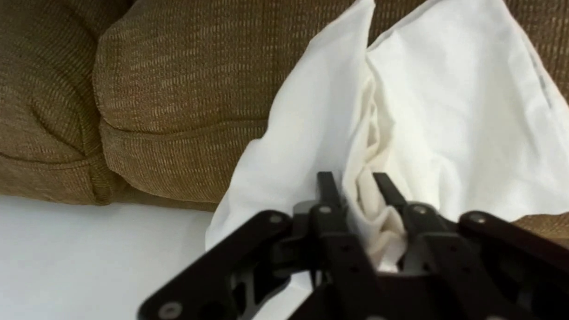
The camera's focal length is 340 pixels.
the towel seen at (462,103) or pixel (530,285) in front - pixel (530,285)
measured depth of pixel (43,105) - 33.5 centimetres
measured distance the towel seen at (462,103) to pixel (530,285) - 12.5 centimetres
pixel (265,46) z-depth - 28.3 centimetres
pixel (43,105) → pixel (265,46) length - 22.9 centimetres
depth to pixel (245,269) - 9.8 centimetres
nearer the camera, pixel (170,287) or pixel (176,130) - pixel (170,287)
